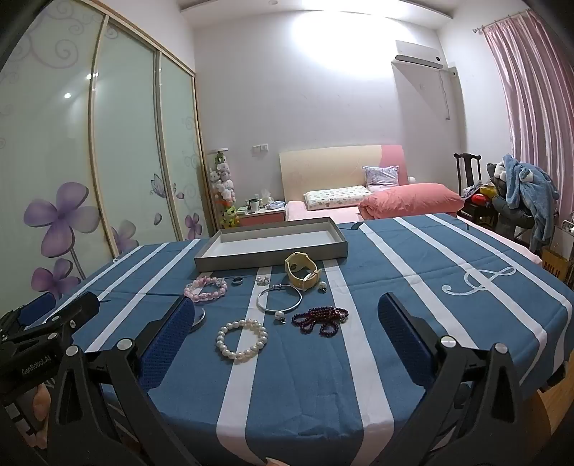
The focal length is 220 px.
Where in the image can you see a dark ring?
[236, 280]

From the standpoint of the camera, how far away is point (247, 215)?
2224 millimetres

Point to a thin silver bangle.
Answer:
[280, 298]

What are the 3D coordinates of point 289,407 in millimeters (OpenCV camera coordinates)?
(3, 163, 159)

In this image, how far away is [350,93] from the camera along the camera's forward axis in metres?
2.128

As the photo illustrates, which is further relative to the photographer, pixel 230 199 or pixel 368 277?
pixel 230 199

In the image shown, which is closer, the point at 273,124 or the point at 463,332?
the point at 463,332

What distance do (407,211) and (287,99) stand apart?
182.3 centimetres

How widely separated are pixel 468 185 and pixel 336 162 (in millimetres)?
1672

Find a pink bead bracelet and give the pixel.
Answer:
(206, 290)

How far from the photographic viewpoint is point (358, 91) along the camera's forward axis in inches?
83.30

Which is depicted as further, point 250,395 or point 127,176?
point 127,176

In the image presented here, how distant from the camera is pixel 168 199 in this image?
5.347ft

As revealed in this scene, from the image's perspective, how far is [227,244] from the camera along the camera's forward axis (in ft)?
2.001

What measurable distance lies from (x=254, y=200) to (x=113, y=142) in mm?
1644

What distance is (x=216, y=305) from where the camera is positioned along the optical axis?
33.4cm

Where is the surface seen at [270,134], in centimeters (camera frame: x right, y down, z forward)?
(-18.5, -109.1, 229.8)

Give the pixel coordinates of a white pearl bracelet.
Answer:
(242, 338)

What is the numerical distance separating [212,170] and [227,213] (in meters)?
0.522

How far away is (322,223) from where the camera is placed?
624 millimetres

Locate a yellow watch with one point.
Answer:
(302, 273)

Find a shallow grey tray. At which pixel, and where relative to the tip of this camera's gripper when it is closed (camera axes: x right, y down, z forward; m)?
(268, 258), offset (-0.037, 0.015, 0.312)

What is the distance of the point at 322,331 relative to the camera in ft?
0.828
